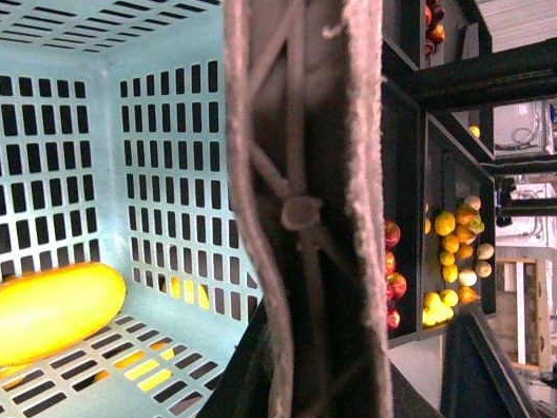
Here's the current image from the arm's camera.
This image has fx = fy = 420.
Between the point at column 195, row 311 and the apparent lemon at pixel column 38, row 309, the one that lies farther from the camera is the point at column 195, row 311.
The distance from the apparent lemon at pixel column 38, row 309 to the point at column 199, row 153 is 14.7 cm.
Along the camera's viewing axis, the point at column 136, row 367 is 27.5 cm out.
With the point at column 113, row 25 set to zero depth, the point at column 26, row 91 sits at 3.8 cm.
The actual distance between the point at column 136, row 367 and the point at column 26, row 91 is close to 20.3 cm.
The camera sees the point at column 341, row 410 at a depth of 5.9 cm.
